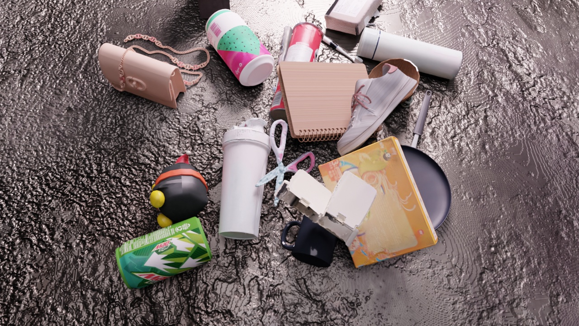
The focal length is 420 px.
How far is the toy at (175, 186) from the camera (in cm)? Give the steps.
Edge pixels: (156, 219), (206, 183)
True size across the view ≈ 11.3 cm
Size in pixels = √((206 - 156)² + (219 - 183)²) = 62 px
Distance = focal length × true size / size in pixels = 420 × 11.3 / 62 = 76.5 cm
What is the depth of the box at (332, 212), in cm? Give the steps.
Edge pixels: (283, 181), (357, 232)
True size across the view ≈ 13.7 cm
Size in pixels = √((357 - 283)² + (232 - 181)²) = 90 px
Distance = focal length × true size / size in pixels = 420 × 13.7 / 90 = 63.9 cm
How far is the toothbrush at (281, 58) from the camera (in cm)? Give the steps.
Edge pixels: (289, 26), (278, 86)
True size across the view ≈ 13.9 cm
Size in pixels = √((289 - 278)² + (86 - 26)²) = 61 px
Distance = focal length × true size / size in pixels = 420 × 13.9 / 61 = 95.7 cm
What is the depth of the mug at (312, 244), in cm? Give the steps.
Edge pixels: (284, 227), (332, 260)
True size across the view ≈ 10.6 cm
Size in pixels = √((332 - 284)² + (260 - 227)²) = 58 px
Distance = focal length × true size / size in pixels = 420 × 10.6 / 58 = 76.8 cm
